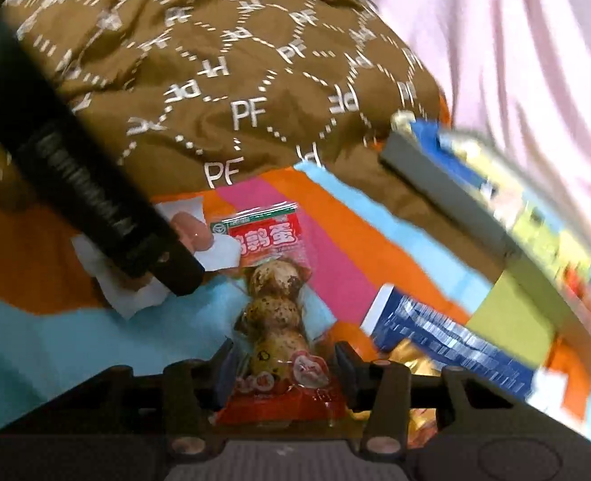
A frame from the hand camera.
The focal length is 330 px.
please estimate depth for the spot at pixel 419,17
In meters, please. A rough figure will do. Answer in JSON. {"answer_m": 0.46}
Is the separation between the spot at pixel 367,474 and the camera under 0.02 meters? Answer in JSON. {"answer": false}
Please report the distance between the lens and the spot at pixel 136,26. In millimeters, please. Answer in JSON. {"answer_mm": 269}
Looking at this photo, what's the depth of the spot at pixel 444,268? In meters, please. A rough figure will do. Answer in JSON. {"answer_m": 0.24}
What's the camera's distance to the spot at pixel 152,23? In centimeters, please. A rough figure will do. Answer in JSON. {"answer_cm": 28}
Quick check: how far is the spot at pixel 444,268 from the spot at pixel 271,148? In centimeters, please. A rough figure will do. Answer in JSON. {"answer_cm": 18}
